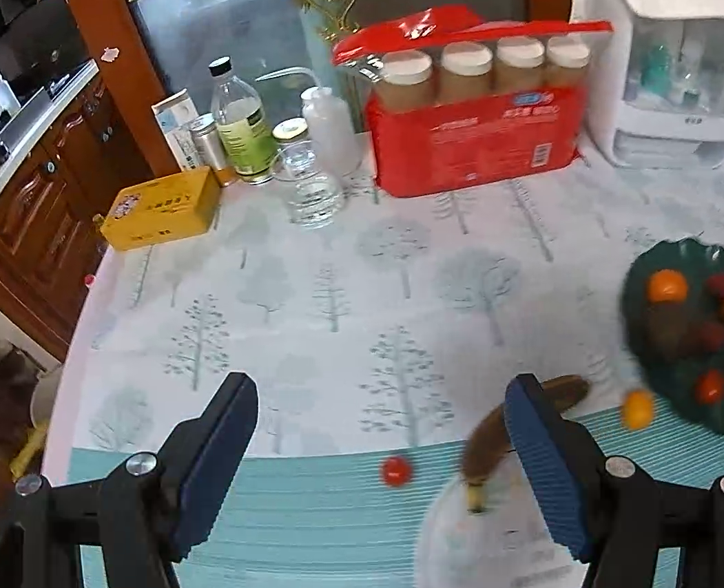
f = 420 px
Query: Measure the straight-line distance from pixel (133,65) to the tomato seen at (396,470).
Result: Around 662 mm.
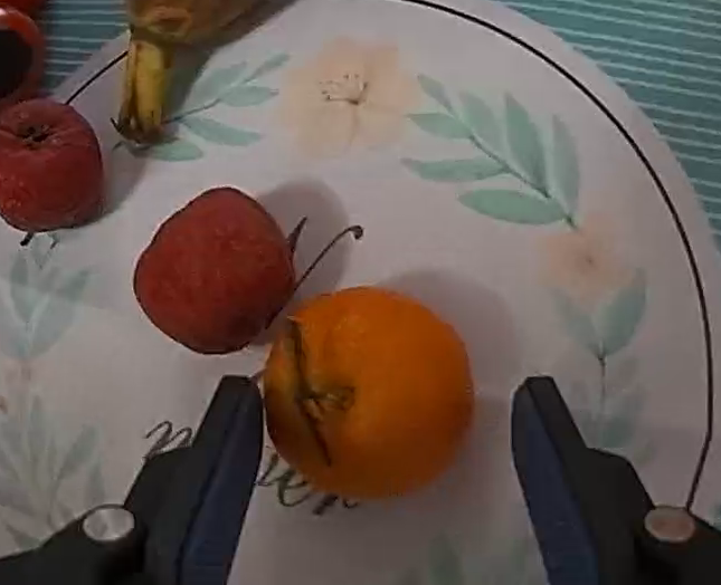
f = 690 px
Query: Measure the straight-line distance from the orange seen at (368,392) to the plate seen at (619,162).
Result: Around 79 mm.
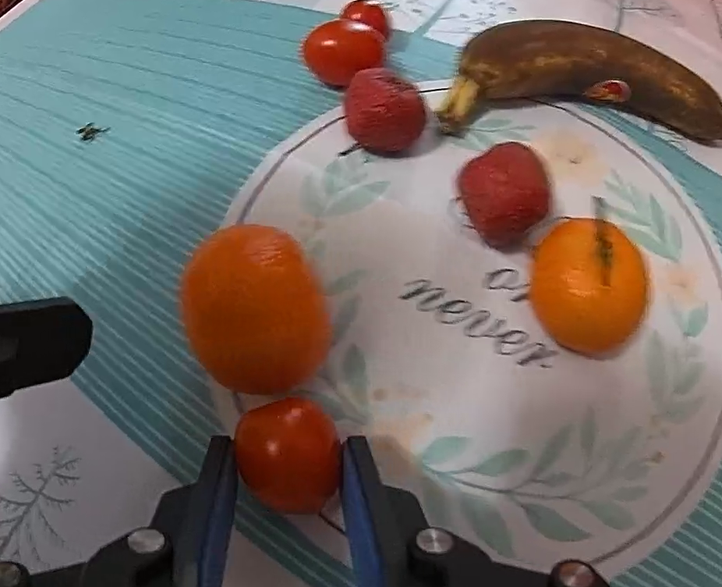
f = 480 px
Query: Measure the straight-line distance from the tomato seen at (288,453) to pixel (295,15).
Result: Around 243 mm.
